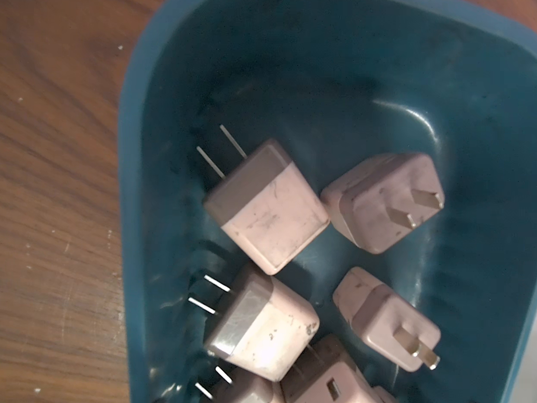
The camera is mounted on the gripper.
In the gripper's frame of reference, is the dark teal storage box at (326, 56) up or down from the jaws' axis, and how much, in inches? Up: 4 inches.
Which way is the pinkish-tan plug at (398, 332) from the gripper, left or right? Right.
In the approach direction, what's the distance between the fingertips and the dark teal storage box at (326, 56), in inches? 3 inches.
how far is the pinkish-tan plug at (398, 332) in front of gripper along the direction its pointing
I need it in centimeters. 3 centimeters.
